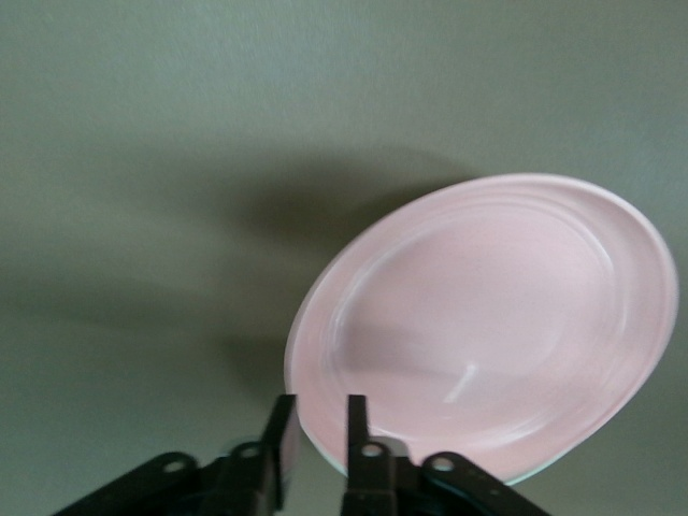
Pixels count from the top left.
Operator: To center the gripper on the pink plate @ (484, 323), go left or right?
Robot: right
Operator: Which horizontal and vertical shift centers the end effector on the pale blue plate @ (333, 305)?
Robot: I don't see the pale blue plate anywhere in the frame.
